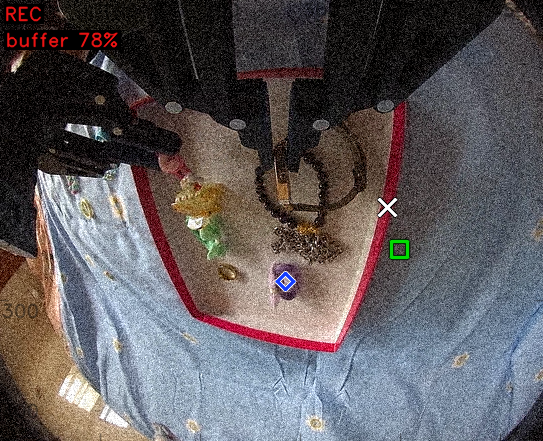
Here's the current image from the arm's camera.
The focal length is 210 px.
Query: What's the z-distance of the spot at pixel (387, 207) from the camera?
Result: 12.3 centimeters
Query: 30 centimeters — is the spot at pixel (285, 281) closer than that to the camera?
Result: Yes
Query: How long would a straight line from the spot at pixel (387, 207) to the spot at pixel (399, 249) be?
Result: 5.5 centimeters
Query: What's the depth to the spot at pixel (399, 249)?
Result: 15.5 centimeters
